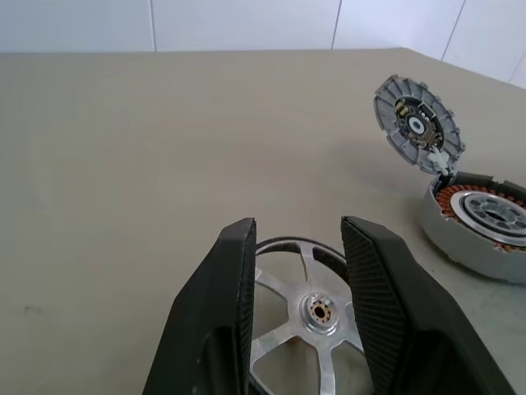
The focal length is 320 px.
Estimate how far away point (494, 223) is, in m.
0.206
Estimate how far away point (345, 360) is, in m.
0.147
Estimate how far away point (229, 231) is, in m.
0.088
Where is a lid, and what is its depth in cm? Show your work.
Location: (421, 129)
Edges: (380, 87), (455, 162)
Size in pixels = √((455 − 380)² + (162 − 87)²) = 106 px
Physical size ≈ 8.2 cm
Distance from the camera = focal length × physical size / size in pixels = 320 × 8.2 / 106 = 24.8 cm
